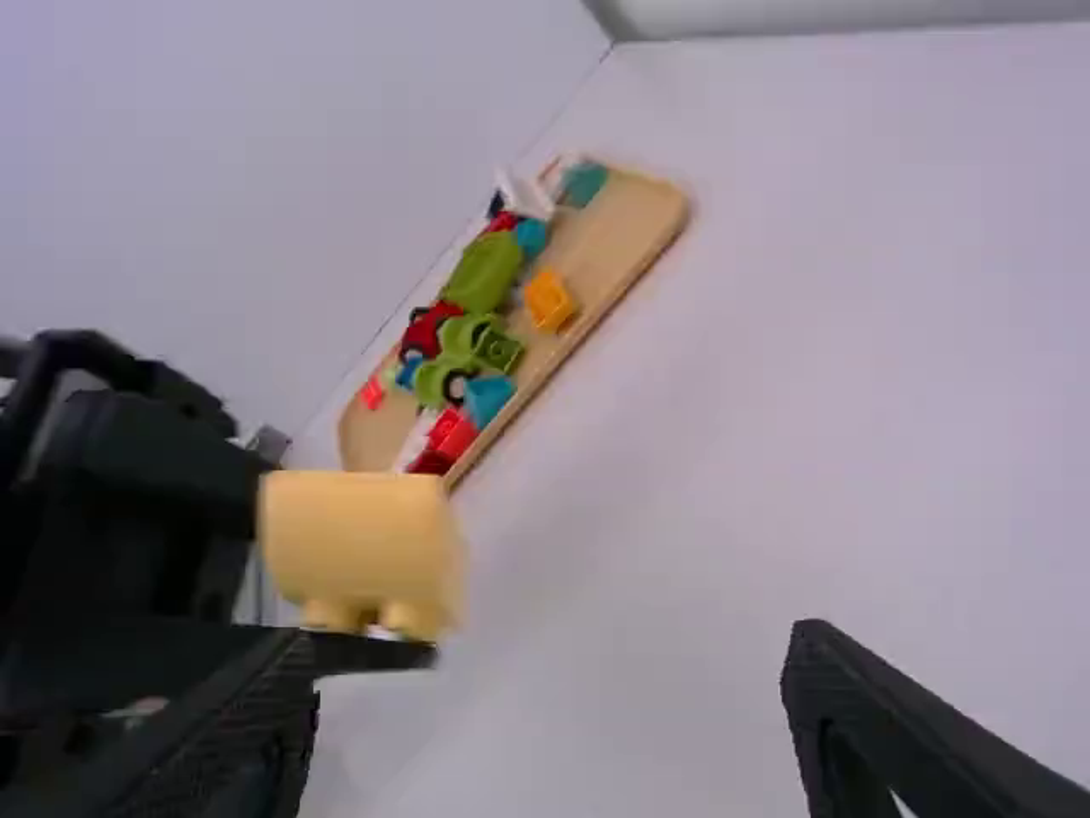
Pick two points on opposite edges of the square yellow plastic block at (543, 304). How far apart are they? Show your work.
Real span: about 3.4 cm
Endpoints: (531, 317), (562, 286)
Span in the image = sqrt((562 - 531)^2 + (317 - 286)^2) = 44 px
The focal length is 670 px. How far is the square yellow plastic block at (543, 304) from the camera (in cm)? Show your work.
Distance from the camera = focal length * real span / span in the image = 670 * 3.4 / 44 = 51.8 cm
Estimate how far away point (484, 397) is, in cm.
50.0
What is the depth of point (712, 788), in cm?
26.6
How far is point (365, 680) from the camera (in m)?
0.469
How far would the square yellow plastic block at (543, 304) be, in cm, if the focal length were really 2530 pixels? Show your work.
Distance from the camera = focal length * real span / span in the image = 2530 * 3.4 / 44 = 195.5 cm
